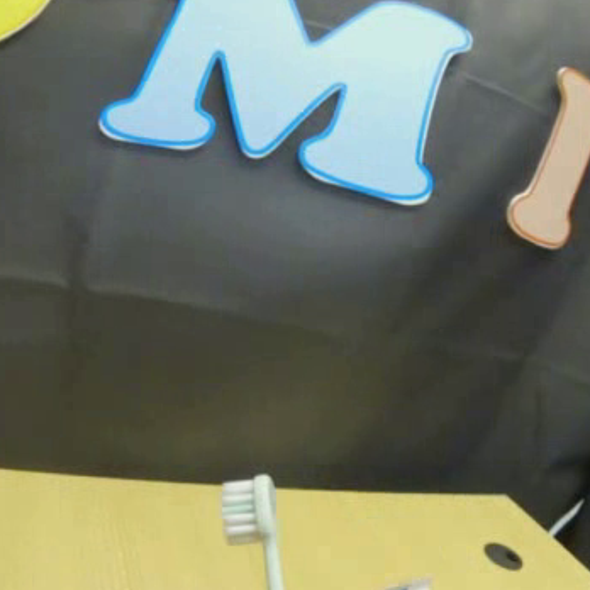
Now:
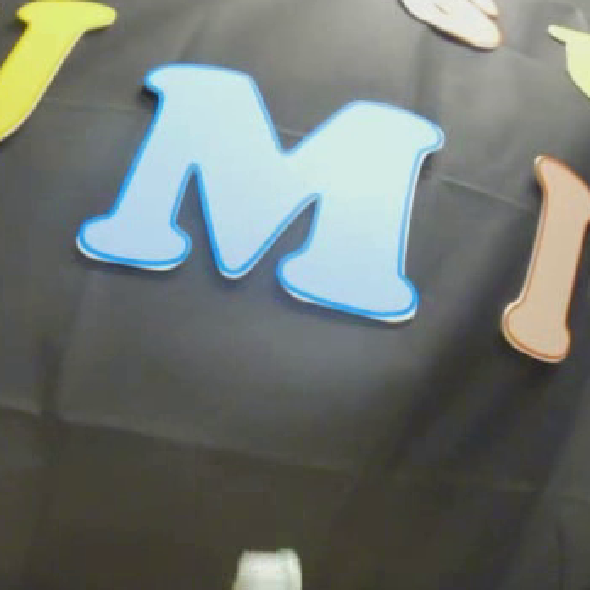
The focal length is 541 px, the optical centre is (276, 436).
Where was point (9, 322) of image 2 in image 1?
[34, 202]
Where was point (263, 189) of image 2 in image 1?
[288, 76]
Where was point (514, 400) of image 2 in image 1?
[512, 279]
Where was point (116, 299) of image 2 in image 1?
[139, 177]
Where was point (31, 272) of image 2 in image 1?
[52, 153]
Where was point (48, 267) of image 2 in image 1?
[69, 148]
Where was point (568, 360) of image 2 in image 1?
[566, 247]
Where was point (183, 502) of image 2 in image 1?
[202, 365]
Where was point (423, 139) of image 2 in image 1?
[450, 40]
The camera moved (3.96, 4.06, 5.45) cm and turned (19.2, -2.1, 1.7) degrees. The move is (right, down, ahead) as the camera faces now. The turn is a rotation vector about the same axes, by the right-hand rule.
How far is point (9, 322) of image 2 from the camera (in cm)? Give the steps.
Match in image 1: (34, 202)
Lens distortion: too large to triangulate
Depth ≈ 55.7 cm
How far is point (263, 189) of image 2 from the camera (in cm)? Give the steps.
Match in image 1: (288, 76)
Lens distortion: too large to triangulate
Depth ≈ 61.6 cm
